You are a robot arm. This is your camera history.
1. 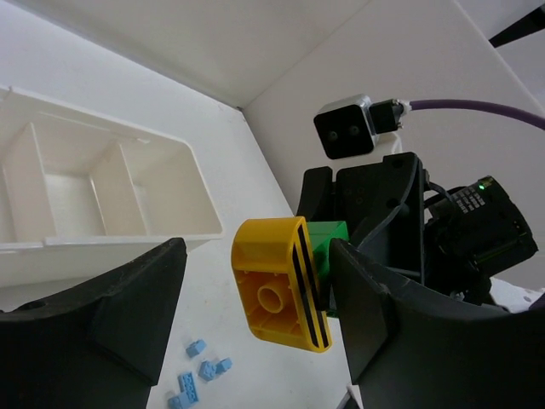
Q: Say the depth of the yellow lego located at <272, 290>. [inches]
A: About 5.5 inches.
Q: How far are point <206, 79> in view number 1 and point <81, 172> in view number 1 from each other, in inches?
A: About 19.0 inches.
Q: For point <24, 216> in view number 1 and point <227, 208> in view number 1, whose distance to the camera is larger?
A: Point <227, 208> in view number 1.
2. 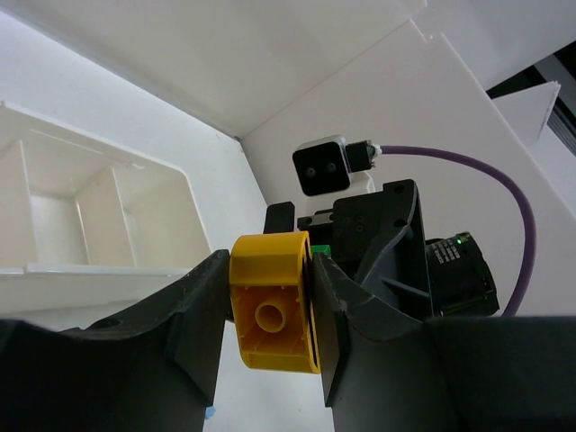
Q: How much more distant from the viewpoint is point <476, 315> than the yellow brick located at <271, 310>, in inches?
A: About 4.9 inches.
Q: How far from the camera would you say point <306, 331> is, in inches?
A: About 5.6 inches.
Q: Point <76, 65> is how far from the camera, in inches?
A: About 20.1 inches.
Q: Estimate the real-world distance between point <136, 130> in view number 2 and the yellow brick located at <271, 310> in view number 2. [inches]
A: About 19.9 inches.
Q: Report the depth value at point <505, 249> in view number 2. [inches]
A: About 27.4 inches.
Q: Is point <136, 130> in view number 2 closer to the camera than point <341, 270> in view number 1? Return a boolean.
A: False
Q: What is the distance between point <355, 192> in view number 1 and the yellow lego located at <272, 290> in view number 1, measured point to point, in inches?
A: About 4.8 inches.
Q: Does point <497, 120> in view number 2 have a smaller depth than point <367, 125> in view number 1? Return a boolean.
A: False
